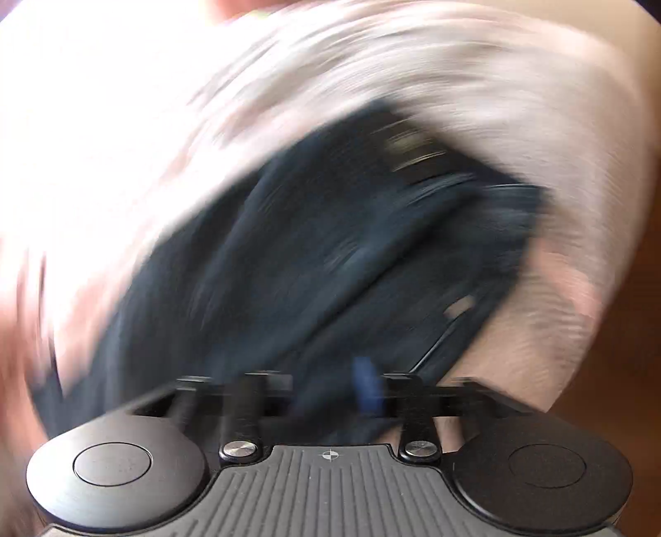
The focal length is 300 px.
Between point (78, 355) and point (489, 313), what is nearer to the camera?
point (489, 313)

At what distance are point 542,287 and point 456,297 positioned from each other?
70 mm

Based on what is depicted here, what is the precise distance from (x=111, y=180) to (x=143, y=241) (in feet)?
1.459

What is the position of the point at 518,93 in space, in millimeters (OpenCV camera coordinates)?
(207, -205, 241)

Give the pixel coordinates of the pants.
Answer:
(289, 268)

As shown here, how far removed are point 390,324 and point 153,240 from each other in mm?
389

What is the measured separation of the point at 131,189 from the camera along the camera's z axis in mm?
556

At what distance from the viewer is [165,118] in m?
0.691

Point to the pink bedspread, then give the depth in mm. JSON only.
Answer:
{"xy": [537, 103], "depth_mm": 224}

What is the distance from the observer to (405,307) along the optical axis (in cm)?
20.5

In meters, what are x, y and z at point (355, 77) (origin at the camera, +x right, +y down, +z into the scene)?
(0.040, -0.301, 0.380)

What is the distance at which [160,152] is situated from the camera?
57.1 centimetres

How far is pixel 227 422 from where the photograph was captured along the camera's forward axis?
0.066 m

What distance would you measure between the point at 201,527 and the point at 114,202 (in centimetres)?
77.1

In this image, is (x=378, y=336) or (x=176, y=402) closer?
(x=176, y=402)

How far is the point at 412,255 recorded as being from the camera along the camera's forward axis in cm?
21.7

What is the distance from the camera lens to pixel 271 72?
0.520 meters

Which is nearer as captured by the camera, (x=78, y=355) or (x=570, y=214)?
(x=570, y=214)

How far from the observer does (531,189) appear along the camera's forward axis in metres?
0.197
